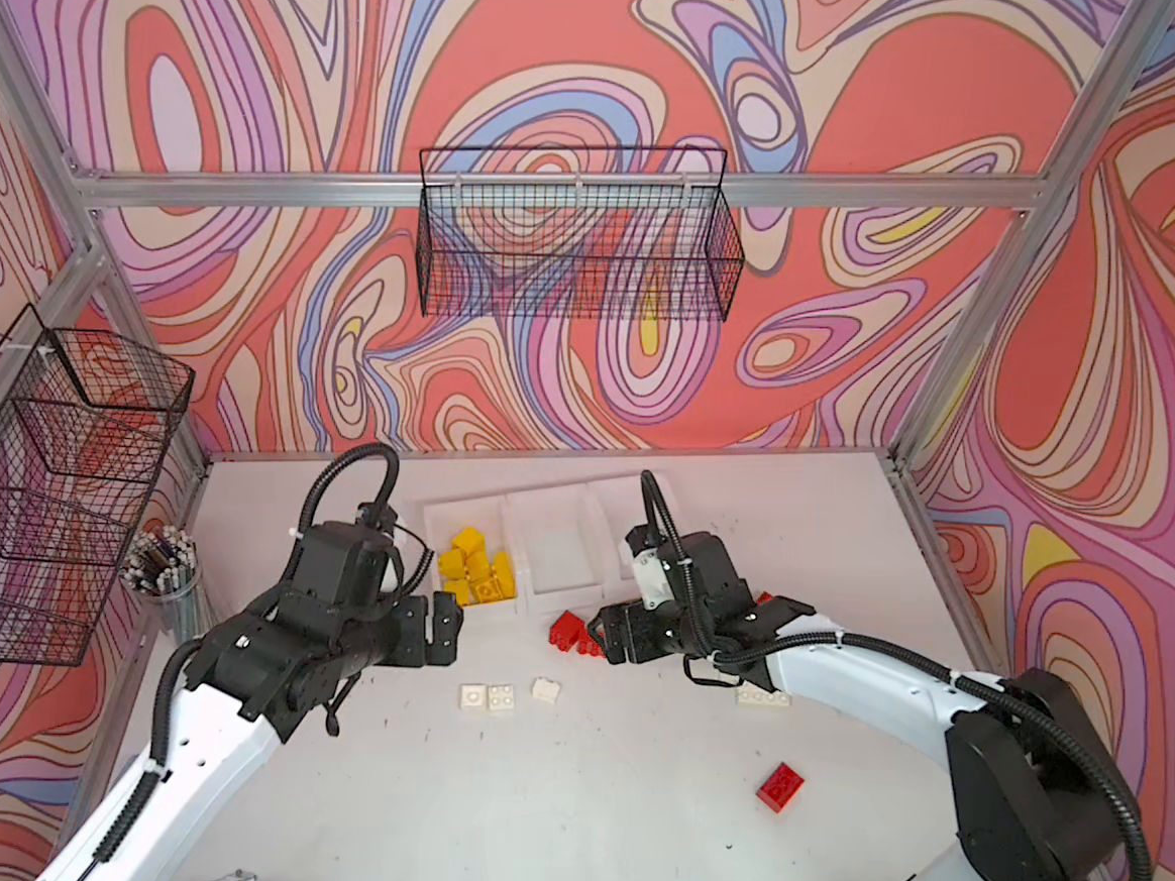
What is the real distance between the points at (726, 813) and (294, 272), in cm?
90.6
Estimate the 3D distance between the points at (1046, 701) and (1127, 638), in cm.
47.4
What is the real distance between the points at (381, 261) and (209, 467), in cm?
48.2
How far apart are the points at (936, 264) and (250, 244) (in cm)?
94.8
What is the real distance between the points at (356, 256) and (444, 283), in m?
0.128
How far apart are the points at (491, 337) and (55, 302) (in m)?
0.567
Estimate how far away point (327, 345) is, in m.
1.131
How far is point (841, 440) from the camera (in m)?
1.298
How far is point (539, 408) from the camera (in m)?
1.225
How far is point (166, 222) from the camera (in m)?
0.976
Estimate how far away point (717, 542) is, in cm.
71.5
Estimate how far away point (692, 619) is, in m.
0.698
